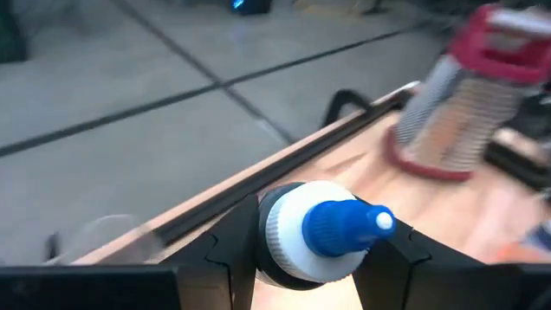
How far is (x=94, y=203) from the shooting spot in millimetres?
1334

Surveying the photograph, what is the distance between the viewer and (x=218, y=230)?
73 millimetres

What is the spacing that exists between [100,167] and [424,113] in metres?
1.582

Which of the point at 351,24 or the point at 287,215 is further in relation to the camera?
the point at 351,24

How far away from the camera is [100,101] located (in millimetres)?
1878

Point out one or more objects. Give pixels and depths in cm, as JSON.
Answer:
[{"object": "blue-capped bottle", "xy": [323, 232], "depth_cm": 6.9}]

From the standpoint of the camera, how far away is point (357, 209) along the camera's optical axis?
6.3cm

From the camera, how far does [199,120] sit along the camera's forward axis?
6.191 ft

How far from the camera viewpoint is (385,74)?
9.338 feet

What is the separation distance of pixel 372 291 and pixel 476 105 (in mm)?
441

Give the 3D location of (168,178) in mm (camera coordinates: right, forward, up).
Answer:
(-574, 1503, -128)

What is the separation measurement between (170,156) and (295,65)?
5.239 ft

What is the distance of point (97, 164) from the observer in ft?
4.931

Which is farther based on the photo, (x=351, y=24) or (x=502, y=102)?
(x=351, y=24)

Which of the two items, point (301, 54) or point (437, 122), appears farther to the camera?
point (301, 54)

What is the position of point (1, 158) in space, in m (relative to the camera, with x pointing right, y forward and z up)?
(-1.410, 1.436, -0.016)

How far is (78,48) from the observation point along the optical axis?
2.324 meters

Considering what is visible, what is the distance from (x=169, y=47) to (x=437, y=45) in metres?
3.419
